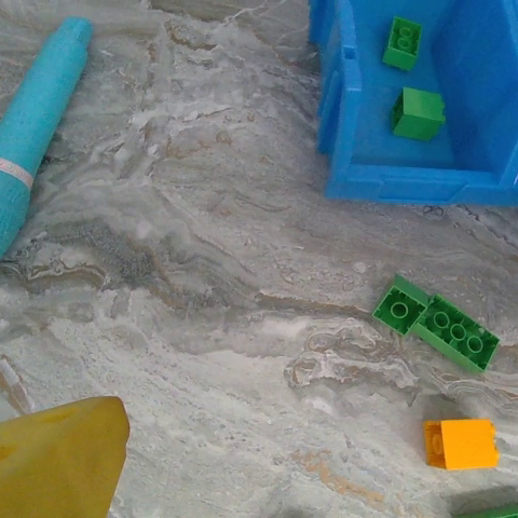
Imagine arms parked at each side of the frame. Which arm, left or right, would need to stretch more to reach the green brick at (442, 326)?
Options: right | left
left
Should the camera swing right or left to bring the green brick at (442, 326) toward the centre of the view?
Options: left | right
right
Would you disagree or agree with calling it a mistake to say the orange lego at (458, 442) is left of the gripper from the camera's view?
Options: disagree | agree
agree
